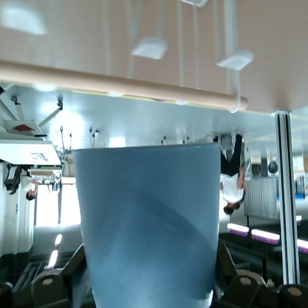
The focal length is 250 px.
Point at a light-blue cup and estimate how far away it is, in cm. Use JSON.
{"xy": [149, 218], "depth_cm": 10.5}
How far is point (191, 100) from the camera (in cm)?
23.0
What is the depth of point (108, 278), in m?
0.11
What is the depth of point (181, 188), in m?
0.10
